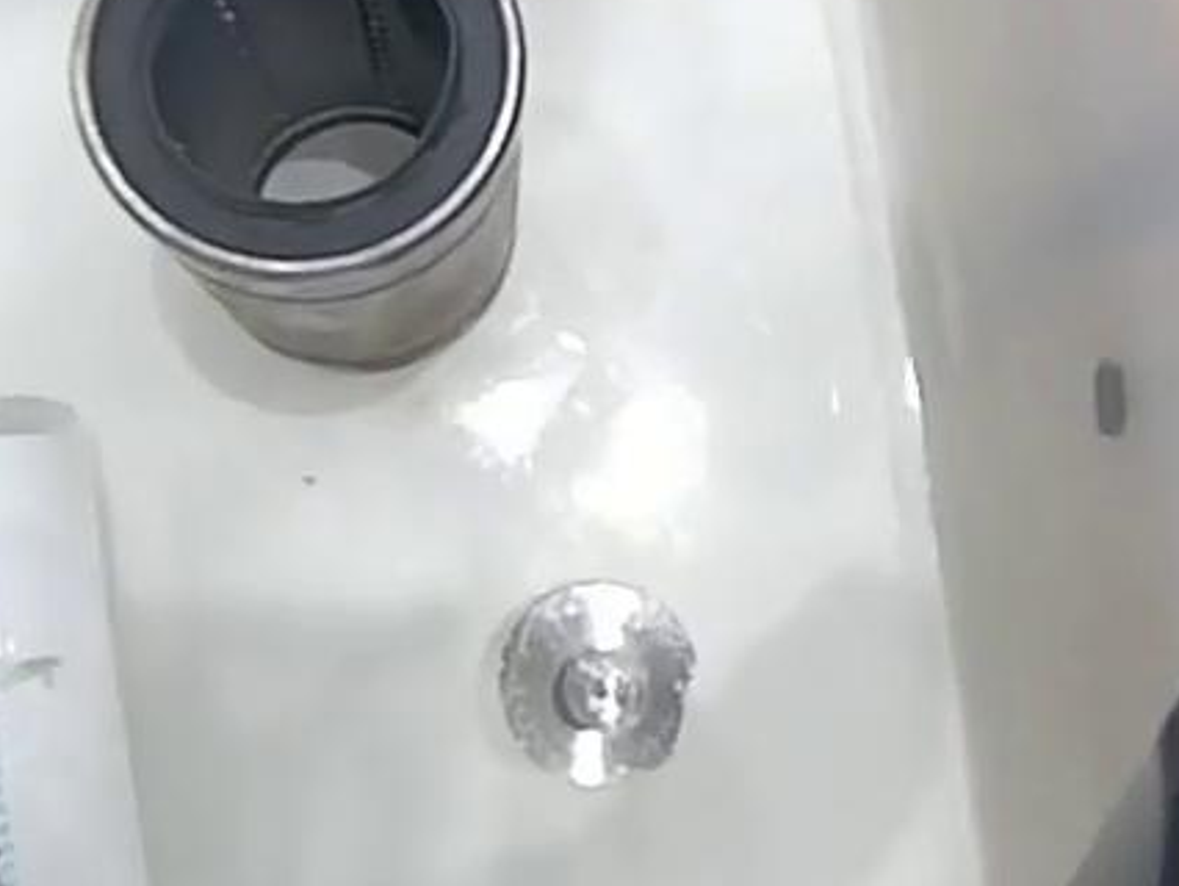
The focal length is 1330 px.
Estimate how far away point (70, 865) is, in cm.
17.0
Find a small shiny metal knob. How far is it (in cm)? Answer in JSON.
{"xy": [593, 679], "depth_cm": 20.8}
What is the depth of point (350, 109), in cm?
21.3
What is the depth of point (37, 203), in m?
0.21
